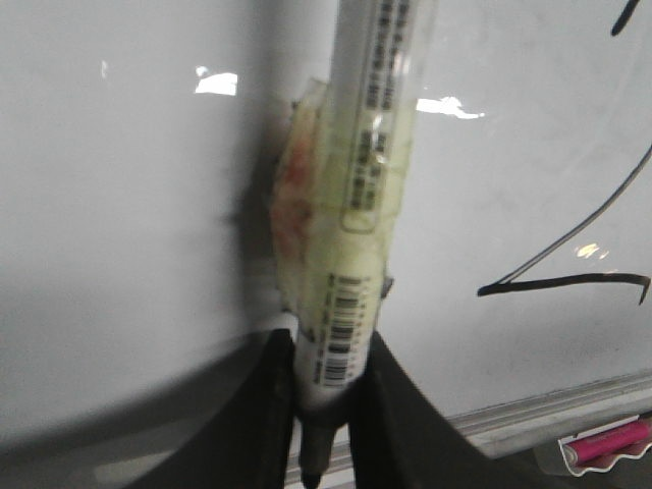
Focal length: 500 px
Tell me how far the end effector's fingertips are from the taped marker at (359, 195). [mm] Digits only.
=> 58
